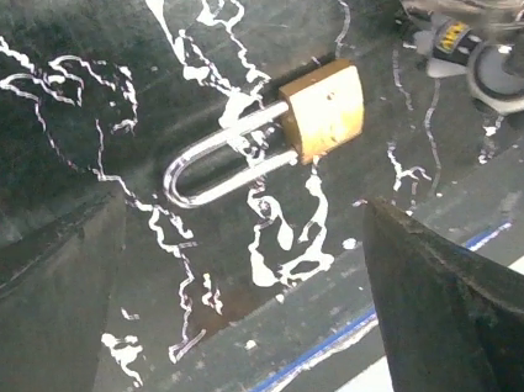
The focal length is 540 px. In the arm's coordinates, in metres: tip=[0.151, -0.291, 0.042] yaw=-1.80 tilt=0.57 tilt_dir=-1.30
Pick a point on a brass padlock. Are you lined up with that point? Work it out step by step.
Brass padlock: pixel (318, 107)
Spot straight below the gripper: (193, 148)
Gap right in the picture ≈ 0.042 m
Gap up in the picture ≈ 0.008 m
Picture right, in the arm's axes = (cos(yaw), sin(yaw)) = (cos(-1.80), sin(-1.80)) = (-0.227, -0.974)
Picture up, in the arm's axes = (-sin(yaw), cos(yaw)) = (0.974, -0.227)
Move = gap right * picture right + gap up * picture up = 0.042 * (-0.227, -0.974) + 0.008 * (0.974, -0.227) = (-0.002, -0.043) m
Goal = tip + move = (0.151, -0.291) + (-0.002, -0.043) = (0.149, -0.334) m
Distance to move = sqrt((-0.002)^2 + (-0.043)^2) = 0.043 m
Lined up (within 0.02 m)? 0.043 >= 0.02, so no
